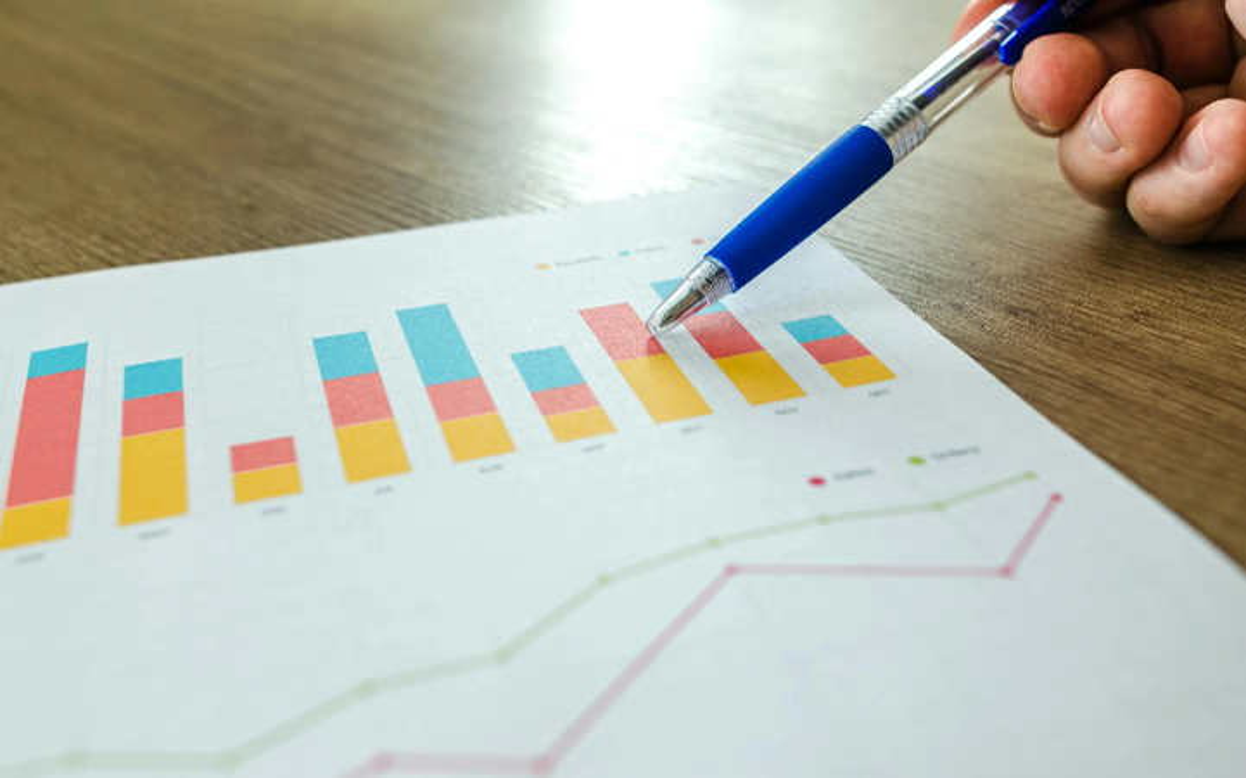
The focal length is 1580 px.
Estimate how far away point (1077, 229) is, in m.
0.314
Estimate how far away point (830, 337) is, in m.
0.269
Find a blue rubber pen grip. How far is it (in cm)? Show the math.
Position in the image: (804, 204)
Edges: (726, 268), (885, 140)
Size in pixels = √((885 - 726)² + (268 - 140)²) = 204 px
Physical size ≈ 3.6 cm
Depth = focal length · physical size / size in pixels = 1580 · 3.6 / 204 = 27.9 cm
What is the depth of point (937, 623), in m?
0.208
